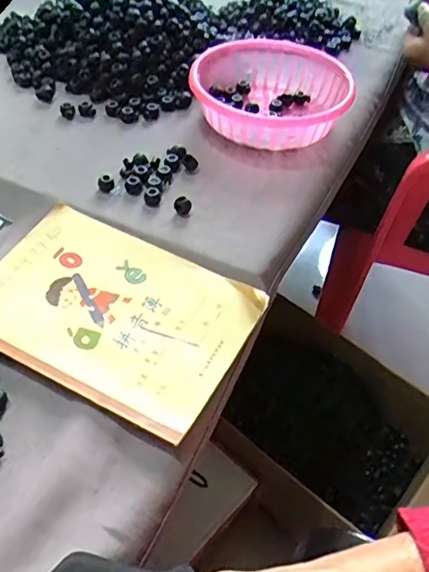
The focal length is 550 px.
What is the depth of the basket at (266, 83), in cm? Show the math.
Edges: (189, 89), (355, 89)
Actual size ≈ 17.4 cm
Size in the image = 355 - 189 = 166 px
Distance from the camera = focal length · actual size / size in the image = 550 · 17.4 / 166 = 57.7 cm
